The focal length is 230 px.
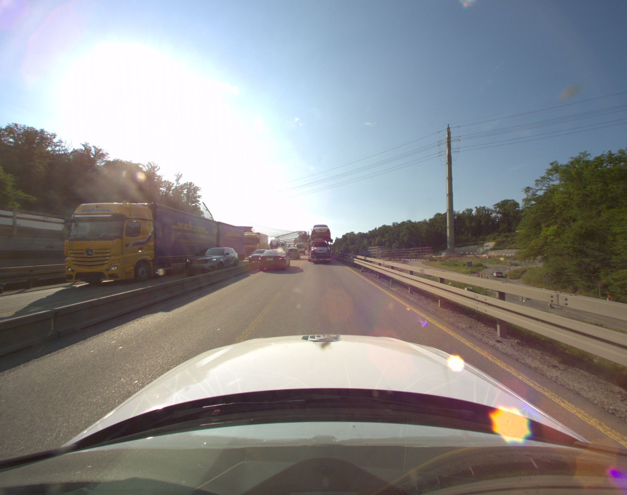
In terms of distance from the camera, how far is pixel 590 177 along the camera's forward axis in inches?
1426

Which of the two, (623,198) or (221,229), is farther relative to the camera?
(623,198)

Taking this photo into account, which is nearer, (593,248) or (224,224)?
(224,224)

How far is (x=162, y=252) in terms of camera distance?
12965 millimetres

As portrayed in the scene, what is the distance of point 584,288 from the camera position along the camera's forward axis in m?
33.8

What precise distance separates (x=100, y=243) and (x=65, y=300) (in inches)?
142

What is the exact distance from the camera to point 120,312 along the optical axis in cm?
543

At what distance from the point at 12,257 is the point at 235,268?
13.4m

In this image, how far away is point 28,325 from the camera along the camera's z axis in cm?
379

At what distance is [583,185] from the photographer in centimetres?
3831

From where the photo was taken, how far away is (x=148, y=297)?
21.4ft

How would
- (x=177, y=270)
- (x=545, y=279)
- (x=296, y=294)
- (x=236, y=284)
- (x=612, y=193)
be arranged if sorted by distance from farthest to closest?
(x=545, y=279) → (x=612, y=193) → (x=177, y=270) → (x=236, y=284) → (x=296, y=294)

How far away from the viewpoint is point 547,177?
4845 cm

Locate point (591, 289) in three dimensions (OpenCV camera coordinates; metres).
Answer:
(38.48, 6.10, 33.04)

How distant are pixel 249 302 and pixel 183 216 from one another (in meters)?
11.5

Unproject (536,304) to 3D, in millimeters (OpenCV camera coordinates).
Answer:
(28250, 7479, 30322)

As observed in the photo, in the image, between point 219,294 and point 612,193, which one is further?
point 612,193

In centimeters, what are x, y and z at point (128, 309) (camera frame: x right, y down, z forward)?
(-461, 153, 571)

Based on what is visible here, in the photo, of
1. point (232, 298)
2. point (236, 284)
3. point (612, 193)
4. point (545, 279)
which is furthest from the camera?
point (545, 279)

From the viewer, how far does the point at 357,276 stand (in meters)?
12.4

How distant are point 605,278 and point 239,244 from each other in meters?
46.6

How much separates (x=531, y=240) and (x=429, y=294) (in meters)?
66.8

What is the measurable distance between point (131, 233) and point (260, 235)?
25581mm
